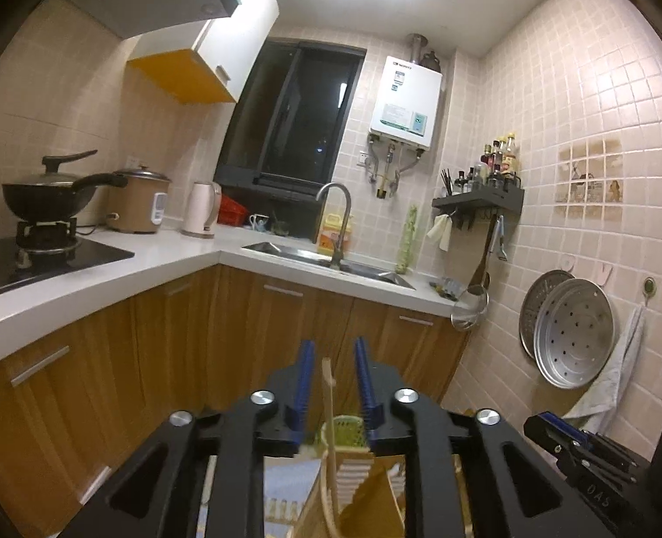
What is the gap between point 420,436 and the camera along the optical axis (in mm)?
60

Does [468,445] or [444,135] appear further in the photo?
[444,135]

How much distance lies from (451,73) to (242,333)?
6.053 feet

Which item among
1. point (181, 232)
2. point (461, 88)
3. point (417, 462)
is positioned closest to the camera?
point (417, 462)

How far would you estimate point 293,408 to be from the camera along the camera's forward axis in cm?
7.4

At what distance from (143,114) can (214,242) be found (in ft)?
2.444

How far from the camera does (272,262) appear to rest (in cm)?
93.5

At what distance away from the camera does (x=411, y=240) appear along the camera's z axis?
4.819 feet

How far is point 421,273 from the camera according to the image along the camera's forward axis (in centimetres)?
137.8

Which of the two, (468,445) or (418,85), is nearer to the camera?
(468,445)

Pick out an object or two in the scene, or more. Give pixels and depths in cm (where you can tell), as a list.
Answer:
- water heater (405, 102)
- rice cooker (139, 202): 79.3 cm
- black wok (47, 196)
- pale wooden utensil (328, 410)

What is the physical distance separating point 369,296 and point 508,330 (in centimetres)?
52.0

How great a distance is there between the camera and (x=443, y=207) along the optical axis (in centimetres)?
118.8

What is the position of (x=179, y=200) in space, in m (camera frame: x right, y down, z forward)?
(-0.791, -0.363, 1.218)

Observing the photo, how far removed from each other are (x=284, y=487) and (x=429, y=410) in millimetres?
273

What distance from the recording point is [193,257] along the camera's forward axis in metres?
0.722

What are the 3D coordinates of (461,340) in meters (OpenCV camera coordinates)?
(0.539, 0.289, 0.984)

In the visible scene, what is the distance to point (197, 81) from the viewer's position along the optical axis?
86.6 centimetres
